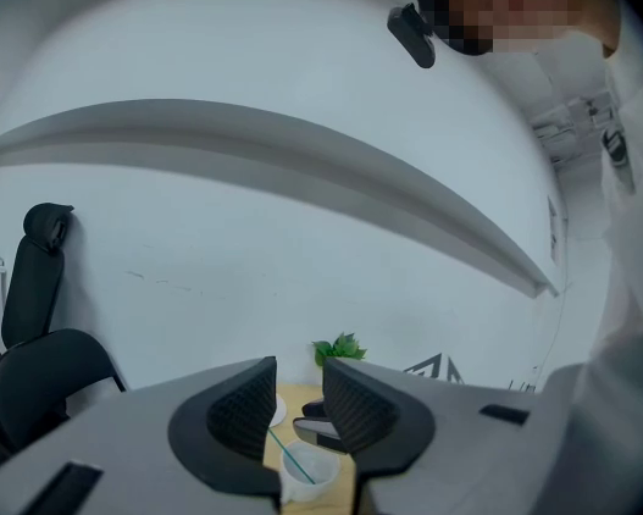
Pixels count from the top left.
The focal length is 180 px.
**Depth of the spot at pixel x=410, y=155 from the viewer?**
about 498 millimeters

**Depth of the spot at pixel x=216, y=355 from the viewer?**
about 487 millimeters

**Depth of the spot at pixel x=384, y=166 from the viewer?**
about 538 millimeters

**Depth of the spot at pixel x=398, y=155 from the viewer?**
about 483 millimeters

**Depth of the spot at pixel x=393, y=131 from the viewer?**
about 487 millimeters

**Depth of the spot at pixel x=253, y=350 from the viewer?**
about 519 millimeters

